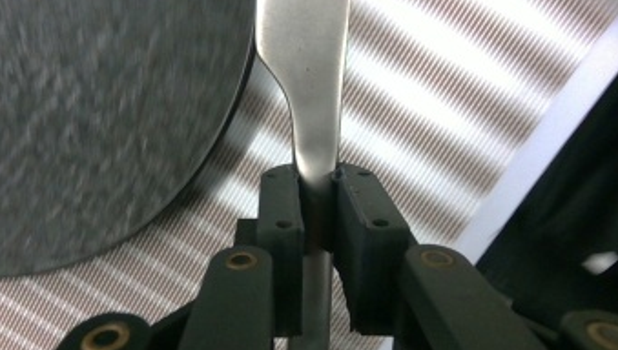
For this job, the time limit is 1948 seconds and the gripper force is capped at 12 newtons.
Question: Depth estimate for the silver table knife at (303, 51), please. No need to be exact.
Answer: about 9 cm

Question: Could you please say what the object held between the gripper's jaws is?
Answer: It is a table knife.

Question: how far away is the spot at (423, 11) from the silver table knife at (303, 51)
No need to be exact.
Answer: about 9 cm

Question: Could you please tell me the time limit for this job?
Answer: The time limit is 1948 seconds.

Question: How far does the camera sit from the spot at (123, 117)? No need to be exact.
Answer: about 15 cm

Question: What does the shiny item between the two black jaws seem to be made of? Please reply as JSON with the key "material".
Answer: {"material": "metal"}

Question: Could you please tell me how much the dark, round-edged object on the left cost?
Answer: I'm sorry, but I can't tell its price from the photo.

